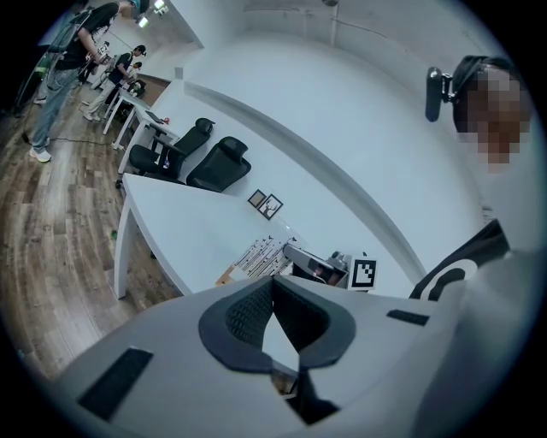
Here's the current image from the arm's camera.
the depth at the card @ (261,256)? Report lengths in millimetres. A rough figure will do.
262
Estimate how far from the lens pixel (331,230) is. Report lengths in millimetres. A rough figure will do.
1085
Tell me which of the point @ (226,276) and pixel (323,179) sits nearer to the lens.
point @ (226,276)
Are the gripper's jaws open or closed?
The gripper's jaws are open.
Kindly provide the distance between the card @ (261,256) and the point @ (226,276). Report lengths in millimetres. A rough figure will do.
90
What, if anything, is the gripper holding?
Nothing that can be seen
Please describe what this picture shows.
A fisheye view over a gripper shows a white table with assorted items and black-and-white markers, with black chairs, a wooden floor and several people in the room.
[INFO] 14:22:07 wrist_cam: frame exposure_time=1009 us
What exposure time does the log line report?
The log line reports an exposure time of 1009 us.
